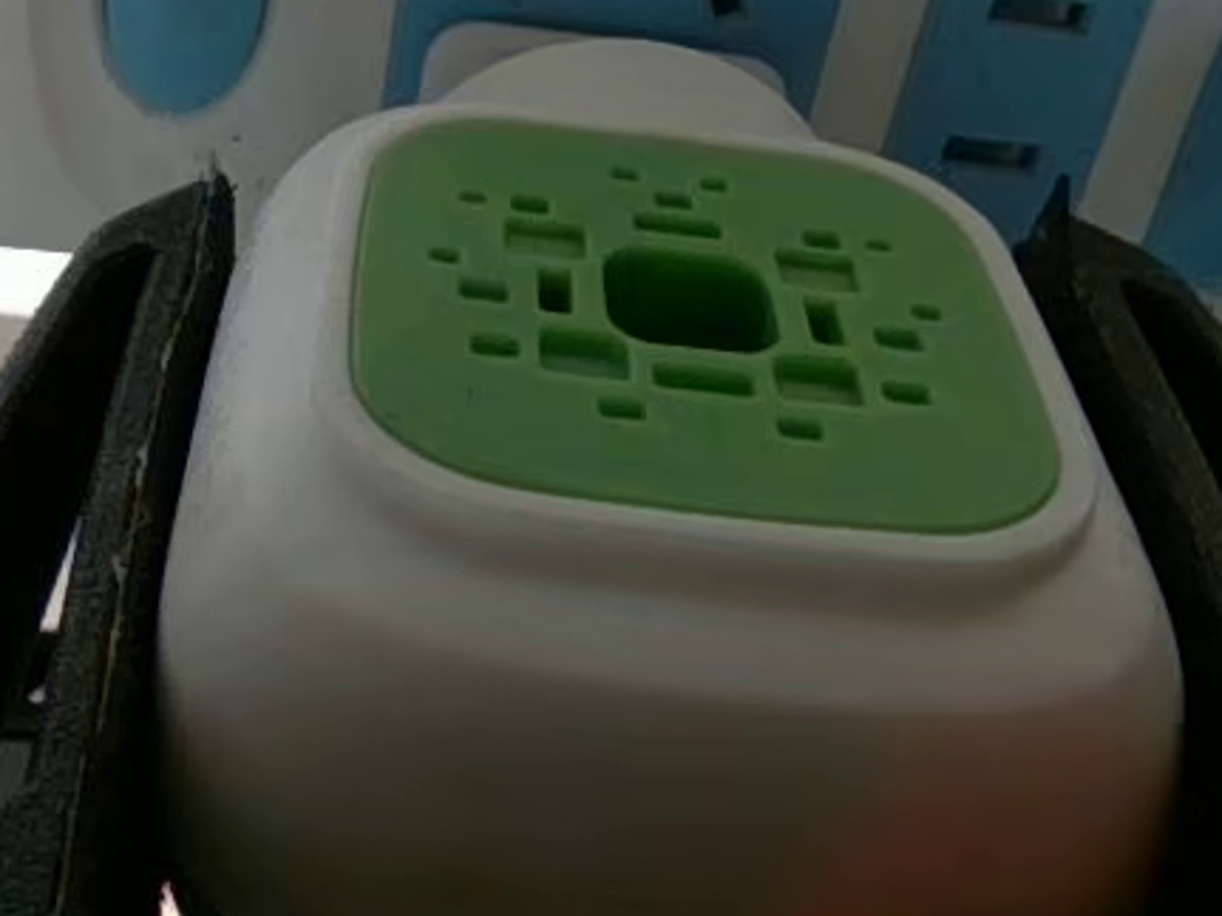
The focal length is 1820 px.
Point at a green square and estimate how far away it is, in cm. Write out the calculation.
Position in the image: (673, 324)
Opposite edges: (353, 289), (1027, 363)
Size in pixels = √((1027 − 353)² + (363 − 289)²) = 678 px
Actual size ≈ 3.3 cm
Depth = focal length × actual size ÷ size in pixels = 1820 × 3.3 ÷ 678 = 8.9 cm
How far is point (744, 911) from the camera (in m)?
0.077
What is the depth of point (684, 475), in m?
0.080
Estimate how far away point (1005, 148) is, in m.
0.168
